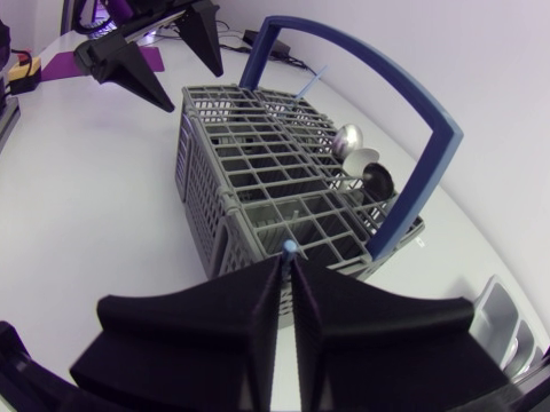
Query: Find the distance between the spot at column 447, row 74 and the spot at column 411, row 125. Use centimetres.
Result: 17.8 cm
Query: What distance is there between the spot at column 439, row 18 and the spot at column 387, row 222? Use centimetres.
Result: 69.3 cm
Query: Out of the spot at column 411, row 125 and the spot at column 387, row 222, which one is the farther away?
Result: the spot at column 411, row 125
